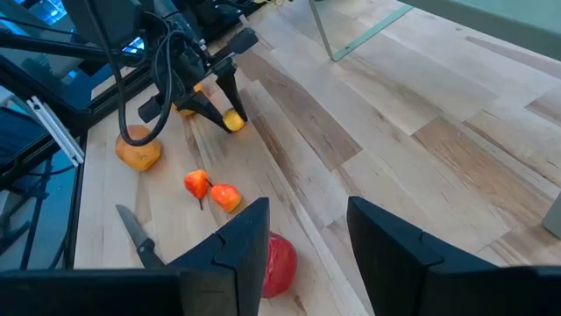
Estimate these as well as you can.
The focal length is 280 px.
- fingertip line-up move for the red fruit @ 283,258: 1.3 cm to the left, 10.2 cm down.
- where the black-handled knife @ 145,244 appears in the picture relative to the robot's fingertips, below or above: Below.
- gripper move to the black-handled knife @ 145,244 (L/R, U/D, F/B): 18.4 cm to the left, 16.3 cm down, 18.9 cm forward.
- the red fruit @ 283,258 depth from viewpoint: 23.2 cm.
